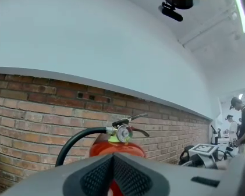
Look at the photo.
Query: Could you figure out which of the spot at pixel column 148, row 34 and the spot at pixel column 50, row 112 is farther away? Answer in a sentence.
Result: Of the spot at pixel column 148, row 34 and the spot at pixel column 50, row 112, the one with the larger depth is the spot at pixel column 148, row 34.
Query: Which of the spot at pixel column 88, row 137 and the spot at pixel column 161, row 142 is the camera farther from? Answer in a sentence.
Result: In terms of distance to the camera, between the spot at pixel column 88, row 137 and the spot at pixel column 161, row 142 the larger belongs to the spot at pixel column 161, row 142.
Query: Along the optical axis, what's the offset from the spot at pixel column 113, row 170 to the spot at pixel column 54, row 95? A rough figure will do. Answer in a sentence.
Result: The depth of the spot at pixel column 54, row 95 exceeds that of the spot at pixel column 113, row 170 by 357 millimeters.
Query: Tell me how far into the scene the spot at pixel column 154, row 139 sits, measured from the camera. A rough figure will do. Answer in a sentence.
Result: The distance between the lens and the spot at pixel column 154, row 139 is 733 millimeters.
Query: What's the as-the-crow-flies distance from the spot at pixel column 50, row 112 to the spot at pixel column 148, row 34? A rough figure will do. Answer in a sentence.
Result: In the real scene, the spot at pixel column 50, row 112 and the spot at pixel column 148, row 34 are separated by 1140 millimeters, point to point.
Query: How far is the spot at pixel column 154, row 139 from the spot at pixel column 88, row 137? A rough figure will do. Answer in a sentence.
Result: The vector from the spot at pixel column 154, row 139 to the spot at pixel column 88, row 137 has a length of 587 millimeters.
